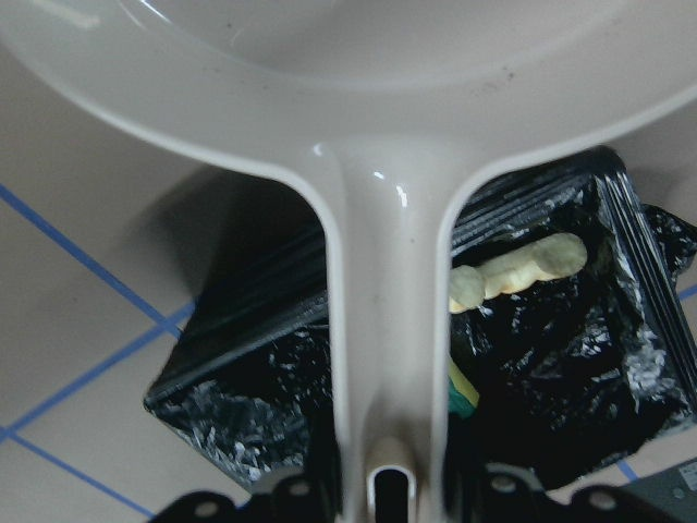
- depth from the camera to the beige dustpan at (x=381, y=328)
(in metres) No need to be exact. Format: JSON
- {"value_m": 0.15}
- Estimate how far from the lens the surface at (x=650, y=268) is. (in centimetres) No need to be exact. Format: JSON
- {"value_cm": 28}
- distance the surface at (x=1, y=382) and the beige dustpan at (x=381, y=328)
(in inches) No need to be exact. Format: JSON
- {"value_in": 18}
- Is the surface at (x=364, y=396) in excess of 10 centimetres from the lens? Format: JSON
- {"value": true}
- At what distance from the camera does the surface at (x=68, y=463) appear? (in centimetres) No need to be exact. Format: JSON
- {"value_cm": 52}
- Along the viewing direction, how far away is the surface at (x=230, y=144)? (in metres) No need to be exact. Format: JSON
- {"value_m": 0.14}
